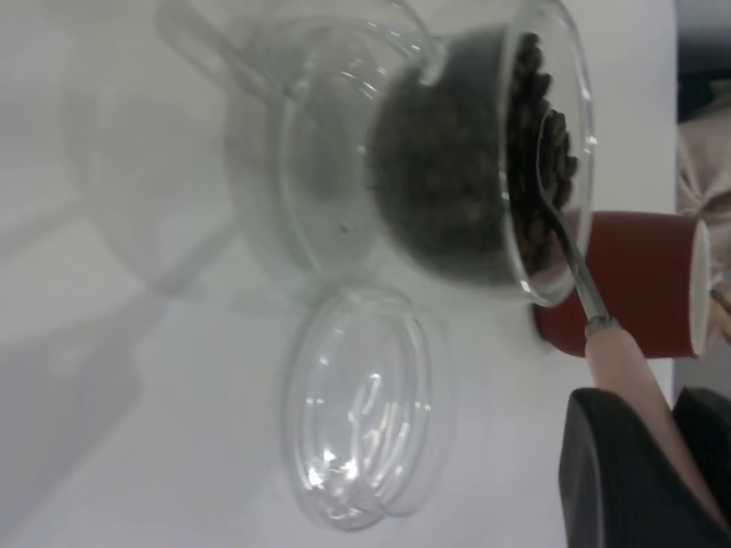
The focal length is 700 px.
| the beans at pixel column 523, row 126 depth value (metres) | 0.211 |
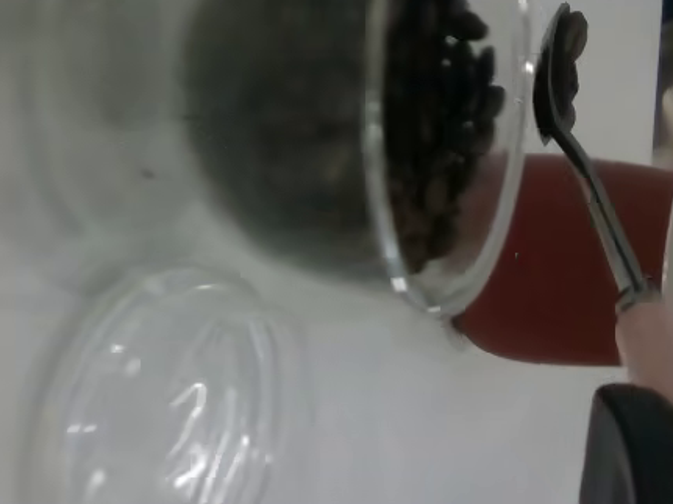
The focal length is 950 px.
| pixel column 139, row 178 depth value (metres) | 0.225 |
